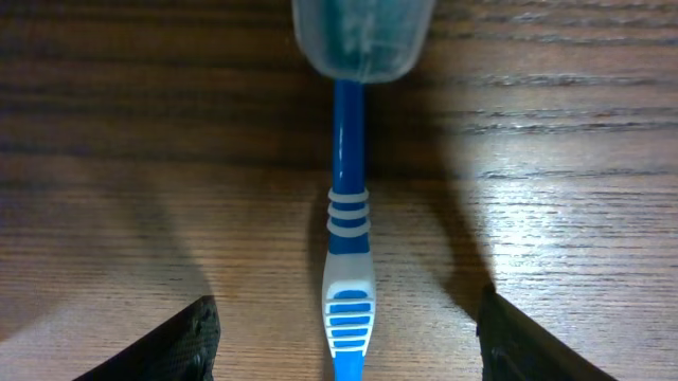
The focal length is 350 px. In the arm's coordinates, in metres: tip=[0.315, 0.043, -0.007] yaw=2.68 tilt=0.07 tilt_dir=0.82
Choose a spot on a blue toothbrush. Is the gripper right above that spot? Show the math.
Blue toothbrush: pixel (350, 295)
Going straight down, the gripper lands at: (335, 315)
Error right in the image ≈ 0.004 m
Error up in the image ≈ 0.015 m
Image right, in the arm's axes = (cos(yaw), sin(yaw)) = (cos(2.68), sin(2.68)) = (-0.895, 0.445)
Image up, in the arm's axes = (-sin(yaw), cos(yaw)) = (-0.445, -0.895)
Move = error right × image right + error up × image up = 0.004 × (-0.895, 0.445) + 0.015 × (-0.445, -0.895) = (-0.010, -0.012) m
New position = tip + move = (0.315, 0.043) + (-0.010, -0.012) = (0.305, 0.031) m
Distance to move = √((-0.010)² + (-0.012)²) = 0.016 m
Lined up (within 0.02 m)? 0.016 < 0.02, so yes
